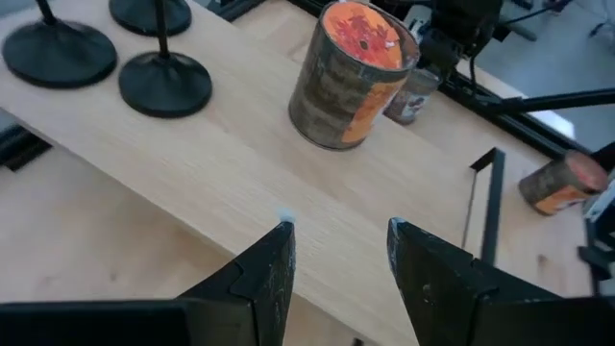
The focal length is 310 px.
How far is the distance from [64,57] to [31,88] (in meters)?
0.03

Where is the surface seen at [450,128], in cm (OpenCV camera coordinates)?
(26.0, -8.9, 57.6)

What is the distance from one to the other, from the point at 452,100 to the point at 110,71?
59.3 centimetres

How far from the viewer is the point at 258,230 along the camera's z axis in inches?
8.03

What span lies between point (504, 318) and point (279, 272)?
0.05 metres

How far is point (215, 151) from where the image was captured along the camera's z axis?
226 millimetres

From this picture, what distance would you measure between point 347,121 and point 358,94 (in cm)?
2.8

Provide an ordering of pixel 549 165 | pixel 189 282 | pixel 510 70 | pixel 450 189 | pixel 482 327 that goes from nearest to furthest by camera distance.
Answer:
pixel 482 327, pixel 450 189, pixel 189 282, pixel 549 165, pixel 510 70

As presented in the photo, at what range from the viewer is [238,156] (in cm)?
23.0

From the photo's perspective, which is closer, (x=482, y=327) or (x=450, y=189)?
(x=482, y=327)

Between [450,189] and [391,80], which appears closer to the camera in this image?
[391,80]

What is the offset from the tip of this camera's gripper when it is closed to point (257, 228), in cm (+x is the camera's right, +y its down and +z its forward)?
(-4.5, 1.5, 9.5)

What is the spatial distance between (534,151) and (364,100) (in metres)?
0.58

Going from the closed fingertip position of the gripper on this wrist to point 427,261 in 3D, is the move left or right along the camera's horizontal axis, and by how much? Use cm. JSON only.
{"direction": "right", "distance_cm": 1.9}

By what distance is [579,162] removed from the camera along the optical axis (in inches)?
19.03

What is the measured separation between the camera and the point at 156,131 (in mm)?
221

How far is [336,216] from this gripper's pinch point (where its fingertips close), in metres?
0.12

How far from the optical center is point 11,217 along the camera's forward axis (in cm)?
29.2

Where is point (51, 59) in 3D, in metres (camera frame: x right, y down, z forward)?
(-0.178, -0.081, 0.212)

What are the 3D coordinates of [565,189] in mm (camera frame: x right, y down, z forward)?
(396, 21, 477)

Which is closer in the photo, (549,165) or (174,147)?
(174,147)

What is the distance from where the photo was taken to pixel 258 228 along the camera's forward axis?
0.671ft

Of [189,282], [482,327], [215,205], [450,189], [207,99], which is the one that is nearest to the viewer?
[482,327]

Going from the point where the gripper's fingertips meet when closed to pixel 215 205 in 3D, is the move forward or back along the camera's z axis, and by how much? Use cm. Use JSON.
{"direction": "forward", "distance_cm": 9.5}

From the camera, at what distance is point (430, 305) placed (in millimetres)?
76

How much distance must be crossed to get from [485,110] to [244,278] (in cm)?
67.8

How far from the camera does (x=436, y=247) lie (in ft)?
0.27
